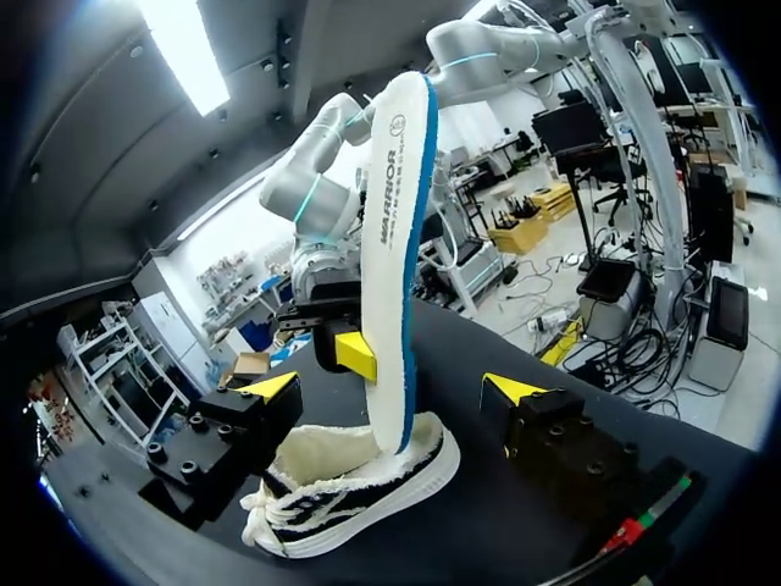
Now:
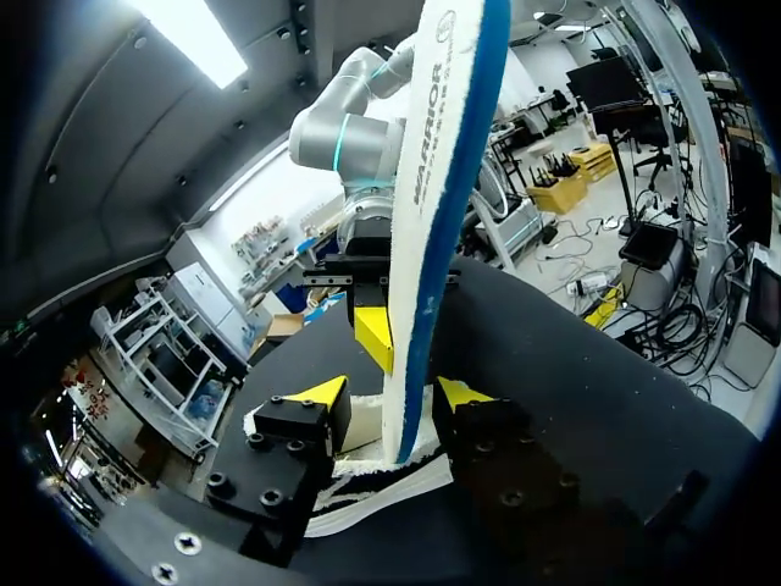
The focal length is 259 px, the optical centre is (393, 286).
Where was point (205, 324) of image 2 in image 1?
[169, 356]
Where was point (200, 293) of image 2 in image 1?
[164, 324]
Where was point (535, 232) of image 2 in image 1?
[495, 273]
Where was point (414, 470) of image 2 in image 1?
[397, 486]
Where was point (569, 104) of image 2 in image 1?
[533, 144]
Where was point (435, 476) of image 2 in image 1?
[415, 490]
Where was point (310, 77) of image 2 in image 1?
[286, 112]
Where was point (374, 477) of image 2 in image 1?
[365, 493]
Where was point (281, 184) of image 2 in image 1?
[248, 220]
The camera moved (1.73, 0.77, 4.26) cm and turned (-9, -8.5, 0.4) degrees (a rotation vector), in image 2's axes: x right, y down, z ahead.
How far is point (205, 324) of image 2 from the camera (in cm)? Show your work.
Match in image 1: (169, 356)
Lens distortion: too large to triangulate
Depth by eye ≈ 309.1 cm
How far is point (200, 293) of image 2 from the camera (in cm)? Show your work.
Match in image 1: (164, 324)
Lens distortion: too large to triangulate
Depth by eye ≈ 326.4 cm
